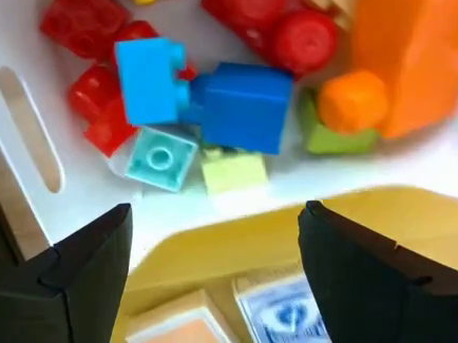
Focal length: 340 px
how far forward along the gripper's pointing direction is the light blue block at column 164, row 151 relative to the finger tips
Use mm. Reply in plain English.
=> The gripper's remaining advance to be level with the light blue block at column 164, row 151 is 79 mm.
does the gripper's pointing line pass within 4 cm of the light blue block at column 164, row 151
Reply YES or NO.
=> YES
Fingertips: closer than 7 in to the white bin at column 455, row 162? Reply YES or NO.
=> YES
